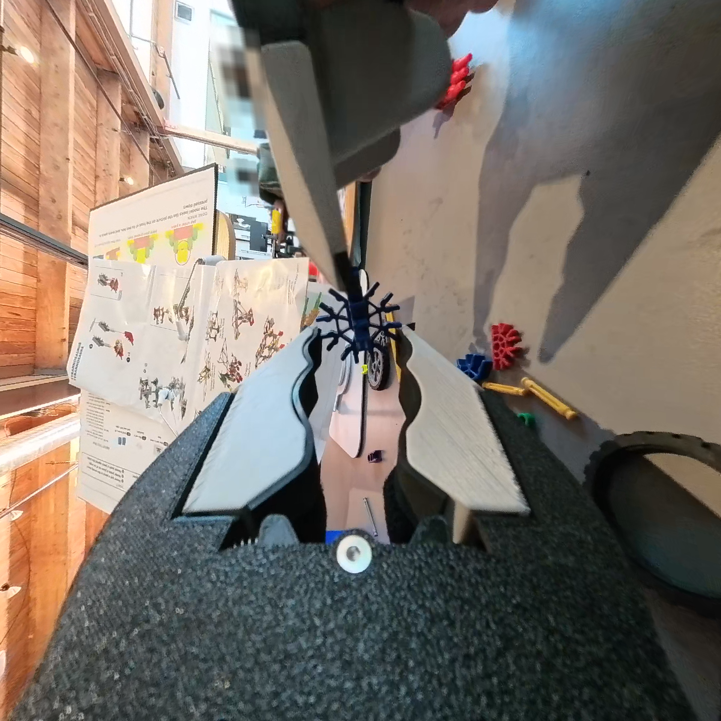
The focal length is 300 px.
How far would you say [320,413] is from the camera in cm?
28.2

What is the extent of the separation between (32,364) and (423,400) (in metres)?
5.293

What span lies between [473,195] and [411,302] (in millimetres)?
87

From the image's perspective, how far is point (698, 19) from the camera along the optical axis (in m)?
0.085

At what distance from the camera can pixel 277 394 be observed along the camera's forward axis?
92 mm

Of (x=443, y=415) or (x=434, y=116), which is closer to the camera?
(x=443, y=415)

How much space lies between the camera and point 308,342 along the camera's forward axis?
12.0 cm

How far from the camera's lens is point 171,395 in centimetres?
36.0

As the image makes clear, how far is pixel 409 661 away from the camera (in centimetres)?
4.0

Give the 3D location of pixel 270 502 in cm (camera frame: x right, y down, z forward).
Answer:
(-1.9, 3.0, 6.5)

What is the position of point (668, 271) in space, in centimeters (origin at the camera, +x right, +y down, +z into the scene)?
(9.0, -2.6, 8.9)

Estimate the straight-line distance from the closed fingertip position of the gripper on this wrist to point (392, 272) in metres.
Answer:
0.152

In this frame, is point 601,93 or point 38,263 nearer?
point 601,93

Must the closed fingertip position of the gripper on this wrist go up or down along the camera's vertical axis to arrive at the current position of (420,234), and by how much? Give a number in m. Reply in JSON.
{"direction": "up", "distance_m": 0.083}

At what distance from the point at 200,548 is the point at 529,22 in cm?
23.9

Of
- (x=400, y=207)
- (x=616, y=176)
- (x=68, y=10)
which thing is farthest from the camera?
(x=68, y=10)

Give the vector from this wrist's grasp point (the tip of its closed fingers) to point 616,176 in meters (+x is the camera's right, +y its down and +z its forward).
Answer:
(0.088, -0.047, -0.048)

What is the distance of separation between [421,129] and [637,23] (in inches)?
6.54

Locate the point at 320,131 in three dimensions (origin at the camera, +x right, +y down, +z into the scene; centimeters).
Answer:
(-1.1, -6.3, 8.3)

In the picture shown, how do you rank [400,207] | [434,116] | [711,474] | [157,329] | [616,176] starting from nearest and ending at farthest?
[711,474], [616,176], [434,116], [400,207], [157,329]

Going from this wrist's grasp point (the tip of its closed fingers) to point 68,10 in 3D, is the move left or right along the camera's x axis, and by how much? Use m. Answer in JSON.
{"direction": "left", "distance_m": 3.308}

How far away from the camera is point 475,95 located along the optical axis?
0.179 meters

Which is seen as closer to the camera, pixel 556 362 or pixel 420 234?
pixel 556 362

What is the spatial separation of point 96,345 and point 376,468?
424 mm

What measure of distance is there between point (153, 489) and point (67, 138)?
559.9cm

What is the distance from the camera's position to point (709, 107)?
82mm

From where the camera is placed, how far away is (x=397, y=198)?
11.10 inches
